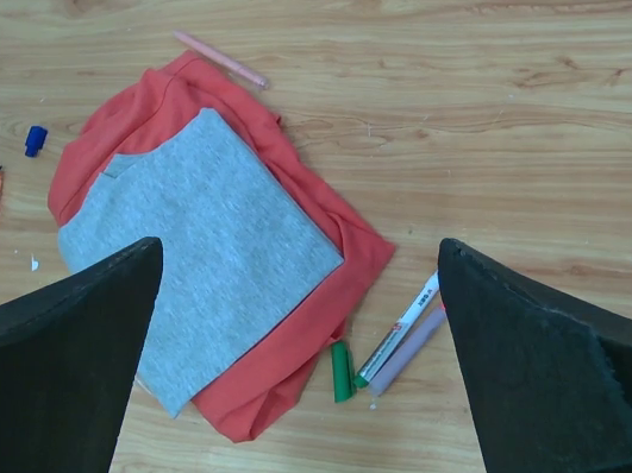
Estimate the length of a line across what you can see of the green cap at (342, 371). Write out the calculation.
True size ≈ 4.1 cm
Opposite edges: (339, 341), (346, 400)
Size in pixels = √((346 - 339)² + (400 - 341)²) = 59 px
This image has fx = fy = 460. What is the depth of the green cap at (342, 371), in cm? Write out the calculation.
Distance = focal length × true size / size in pixels = 460 × 4.1 / 59 = 32.0 cm
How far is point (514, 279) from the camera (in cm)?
10.6
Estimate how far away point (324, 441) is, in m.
0.337
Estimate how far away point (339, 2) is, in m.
0.475
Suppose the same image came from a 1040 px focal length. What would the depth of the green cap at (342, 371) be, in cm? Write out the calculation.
Distance = focal length × true size / size in pixels = 1040 × 4.1 / 59 = 72.3 cm
